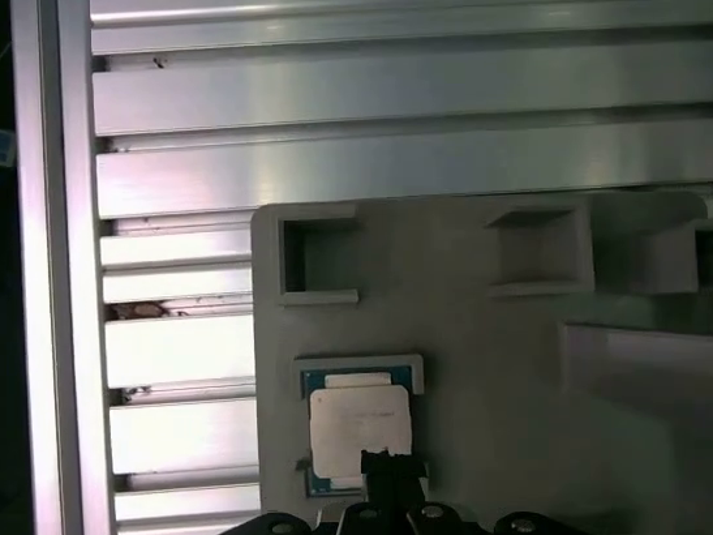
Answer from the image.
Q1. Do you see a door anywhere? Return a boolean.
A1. False

